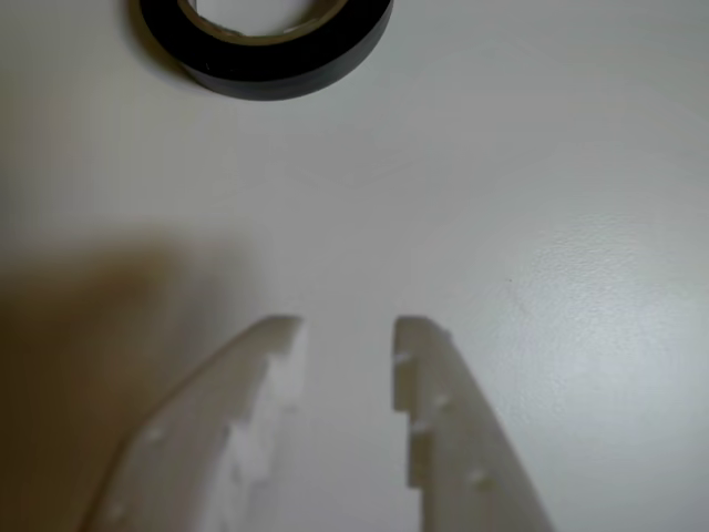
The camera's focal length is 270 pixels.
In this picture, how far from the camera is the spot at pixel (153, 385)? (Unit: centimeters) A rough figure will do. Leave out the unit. 15
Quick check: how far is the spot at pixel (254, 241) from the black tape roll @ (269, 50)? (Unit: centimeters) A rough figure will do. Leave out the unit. 10
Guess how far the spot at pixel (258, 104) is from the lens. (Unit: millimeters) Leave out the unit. 158
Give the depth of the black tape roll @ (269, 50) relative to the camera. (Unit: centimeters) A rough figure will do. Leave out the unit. 15
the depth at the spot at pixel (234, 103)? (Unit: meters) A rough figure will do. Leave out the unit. 0.16
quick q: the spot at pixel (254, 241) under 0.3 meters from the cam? yes
